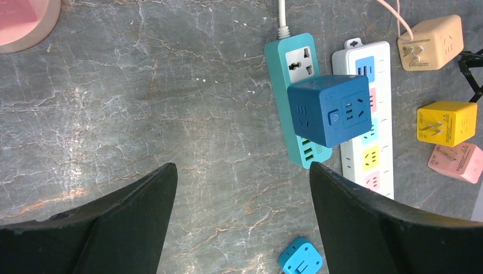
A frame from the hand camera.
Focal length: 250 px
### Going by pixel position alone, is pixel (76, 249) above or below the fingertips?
Below.

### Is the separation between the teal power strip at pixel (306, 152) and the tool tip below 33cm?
Yes.

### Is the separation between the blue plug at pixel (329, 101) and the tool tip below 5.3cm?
No.

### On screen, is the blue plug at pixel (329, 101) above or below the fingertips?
Above.

